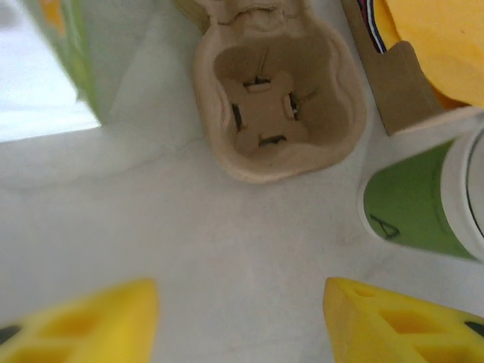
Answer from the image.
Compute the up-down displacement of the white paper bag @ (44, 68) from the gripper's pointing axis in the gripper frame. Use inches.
up by 2.4 inches

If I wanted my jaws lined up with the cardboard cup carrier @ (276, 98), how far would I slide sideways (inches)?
right by 1.1 inches

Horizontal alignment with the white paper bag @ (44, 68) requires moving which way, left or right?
left

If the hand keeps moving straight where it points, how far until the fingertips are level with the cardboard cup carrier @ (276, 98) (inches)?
around 6.4 inches

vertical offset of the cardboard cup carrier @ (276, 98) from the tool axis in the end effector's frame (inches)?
up by 1.2 inches

